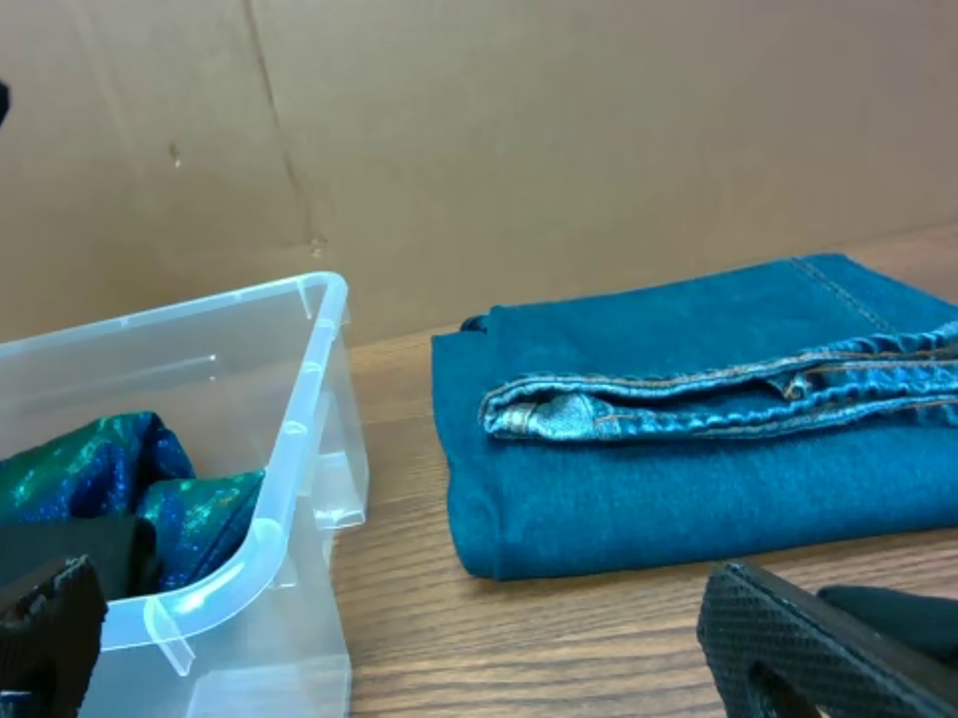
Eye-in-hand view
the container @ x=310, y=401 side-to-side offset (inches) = left: 1.5
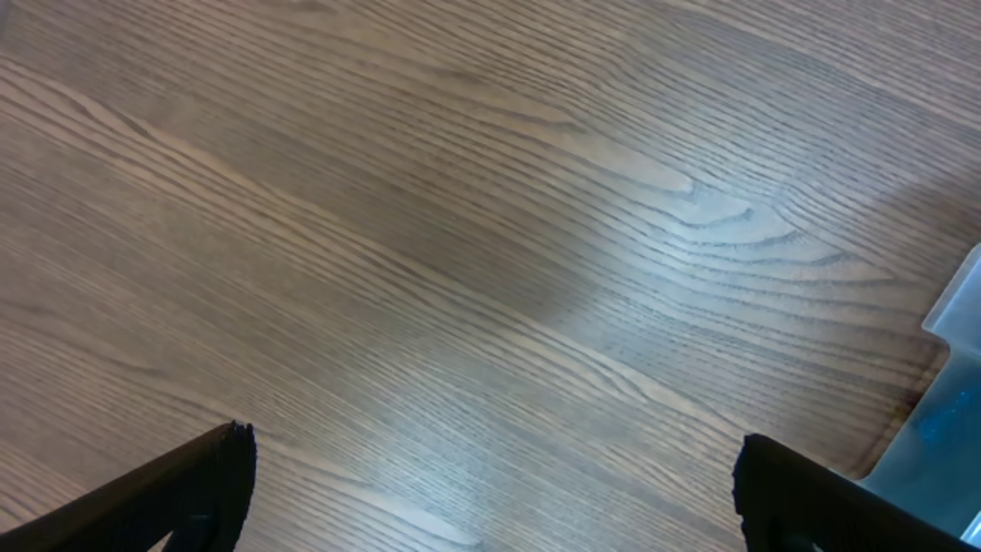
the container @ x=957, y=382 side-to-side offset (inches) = right: 11.0
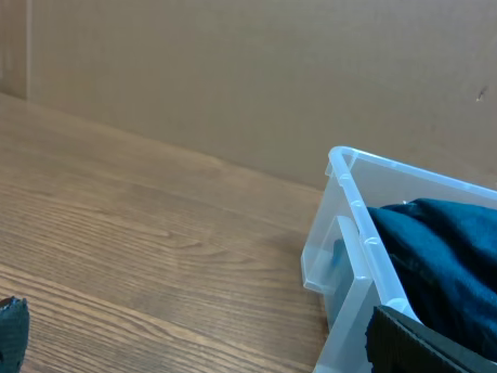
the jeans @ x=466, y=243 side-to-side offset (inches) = right: 8.4
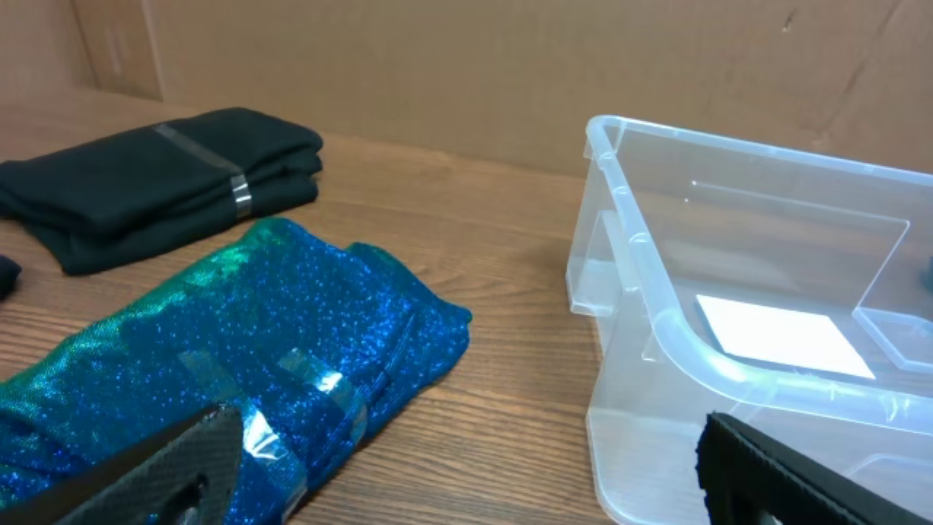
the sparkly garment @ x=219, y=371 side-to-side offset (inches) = left: 4.6
